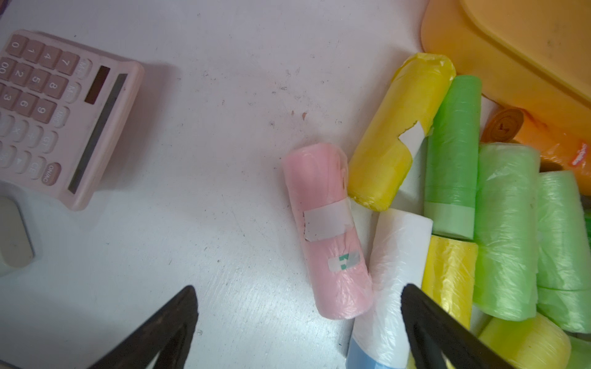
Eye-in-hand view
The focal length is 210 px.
[request] Which sits closer to the frame's right border: the orange roll near (512, 126) or the yellow roll near (380, 163)?
[reply] the orange roll
[request] If the white roll near (403, 231) and the orange roll near (512, 126) swapped places, would the white roll near (403, 231) end up farther left in the picture?
[reply] no
[request] If you slide a sheet of paper down over the printed photo from its top edge, which of the orange roll near (512, 126) or the white roll near (403, 231) gets hidden first?
[reply] the orange roll
[request] Suppose the planner flips the frame vertically. Which side, right or left, holds the white roll near (403, 231)?
[reply] right
[request] A curtain is raised over the photo from its bottom edge. Which of the white roll near (403, 231) or the yellow roll near (380, 163) gets covered first?
[reply] the white roll
